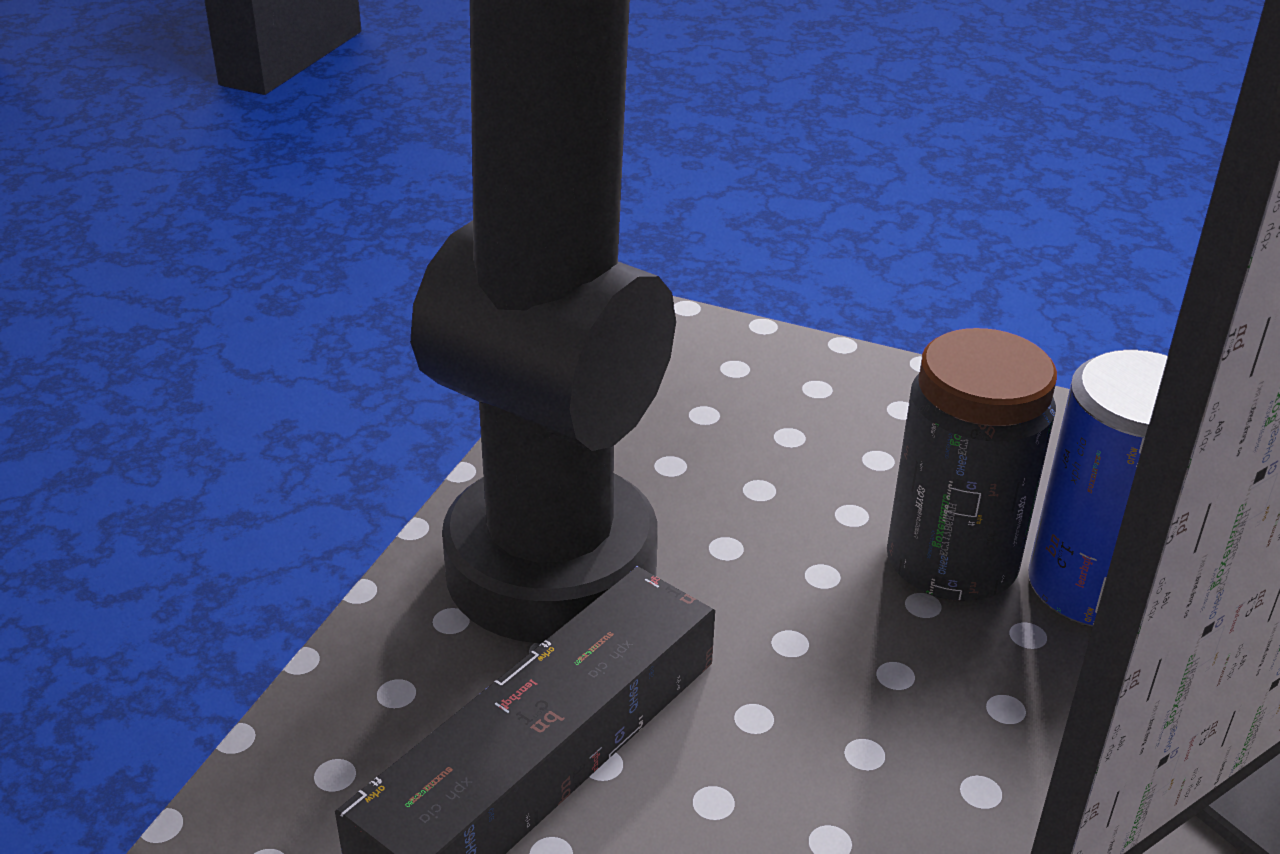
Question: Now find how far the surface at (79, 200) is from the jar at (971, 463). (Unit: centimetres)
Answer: 211.1 cm.

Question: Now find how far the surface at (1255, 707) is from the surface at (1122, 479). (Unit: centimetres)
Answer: 18.0 cm.

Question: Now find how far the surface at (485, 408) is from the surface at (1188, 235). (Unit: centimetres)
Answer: 201.7 cm.

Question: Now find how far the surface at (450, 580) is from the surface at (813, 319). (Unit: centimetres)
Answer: 153.4 cm.

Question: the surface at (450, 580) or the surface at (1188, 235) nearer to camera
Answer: The surface at (450, 580).

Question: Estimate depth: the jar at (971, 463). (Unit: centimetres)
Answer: 66.8 cm.

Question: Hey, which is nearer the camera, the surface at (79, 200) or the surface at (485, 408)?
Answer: The surface at (485, 408).

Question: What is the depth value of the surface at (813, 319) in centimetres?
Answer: 218.4 cm.

